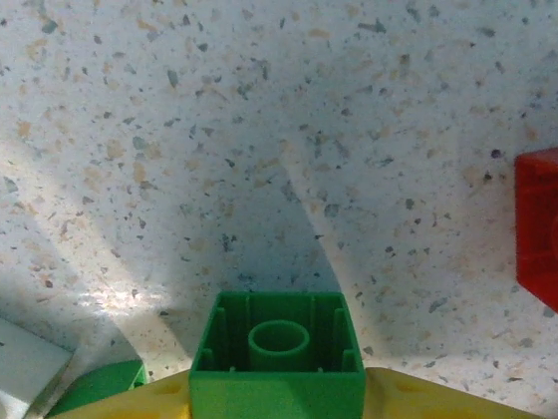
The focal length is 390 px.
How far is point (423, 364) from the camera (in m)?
0.104
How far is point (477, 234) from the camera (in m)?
0.091
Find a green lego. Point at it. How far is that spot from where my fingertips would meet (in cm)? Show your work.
Where the fingertips would meet: at (287, 388), depth ≈ 9.3 cm
Green lego: at (276, 376), depth ≈ 7.2 cm
Ahead = object depth - fingertip depth = 7.2 - 9.3 = -2.1 cm
Right of the fingertips ≈ -0.2 cm
Down from the fingertips ≈ -1.0 cm
Distance = √(ahead² + right² + down²) = √((-2.1)² + (-0.2)² + (-1.0)²) = 2.3 cm
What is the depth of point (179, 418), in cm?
6.8
